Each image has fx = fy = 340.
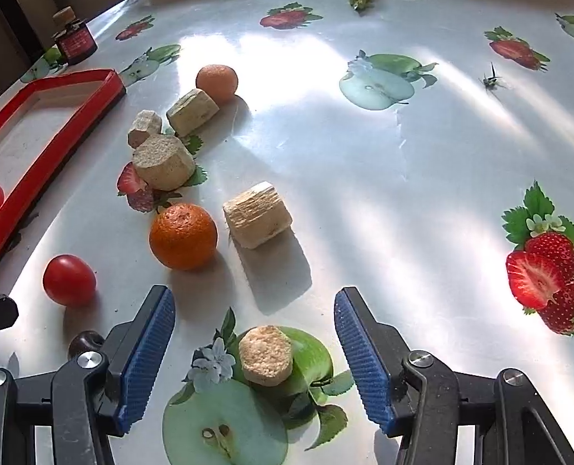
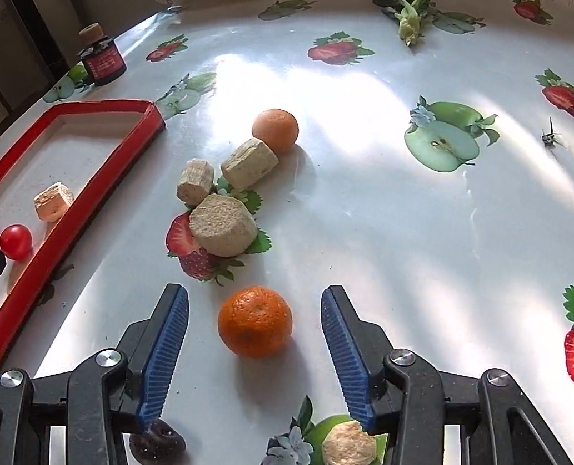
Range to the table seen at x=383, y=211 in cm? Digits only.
21.1
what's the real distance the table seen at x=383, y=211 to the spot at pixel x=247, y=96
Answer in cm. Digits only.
18.4
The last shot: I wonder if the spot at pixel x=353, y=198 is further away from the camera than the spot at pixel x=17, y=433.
yes
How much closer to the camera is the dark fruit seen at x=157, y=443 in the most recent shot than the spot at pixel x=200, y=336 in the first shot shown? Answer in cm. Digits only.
3.3
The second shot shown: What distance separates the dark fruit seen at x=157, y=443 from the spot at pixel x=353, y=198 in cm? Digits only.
18.3
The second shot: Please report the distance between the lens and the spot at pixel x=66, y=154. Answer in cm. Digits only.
31.6
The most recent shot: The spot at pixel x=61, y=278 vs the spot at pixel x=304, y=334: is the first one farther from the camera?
yes
